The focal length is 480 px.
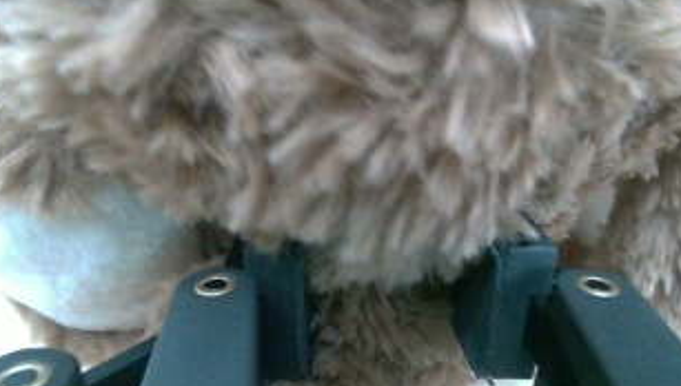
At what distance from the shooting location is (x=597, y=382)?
2.36 inches

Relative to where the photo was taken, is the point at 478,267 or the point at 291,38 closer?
the point at 291,38

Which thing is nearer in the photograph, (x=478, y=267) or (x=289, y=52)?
(x=289, y=52)

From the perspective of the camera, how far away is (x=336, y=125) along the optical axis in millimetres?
69

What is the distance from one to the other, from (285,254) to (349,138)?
0.024 metres

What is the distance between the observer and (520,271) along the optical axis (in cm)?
8.0

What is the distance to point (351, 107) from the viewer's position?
6.8cm

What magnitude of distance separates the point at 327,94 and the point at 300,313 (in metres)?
0.039

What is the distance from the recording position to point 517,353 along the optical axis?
85mm

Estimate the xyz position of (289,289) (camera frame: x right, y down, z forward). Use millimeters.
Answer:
(-9, 17, 82)

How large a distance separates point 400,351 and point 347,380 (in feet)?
0.041

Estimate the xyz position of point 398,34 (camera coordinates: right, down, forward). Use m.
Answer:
(0.008, -0.021, 0.066)

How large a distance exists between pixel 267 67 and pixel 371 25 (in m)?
0.015

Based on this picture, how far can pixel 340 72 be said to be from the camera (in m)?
0.067

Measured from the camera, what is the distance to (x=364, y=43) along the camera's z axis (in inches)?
2.62

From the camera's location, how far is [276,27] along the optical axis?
6.7 centimetres

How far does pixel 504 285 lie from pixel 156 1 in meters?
0.069

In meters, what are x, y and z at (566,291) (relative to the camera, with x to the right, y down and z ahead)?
(0.035, 0.015, 0.074)

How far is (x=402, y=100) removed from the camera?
2.65 inches
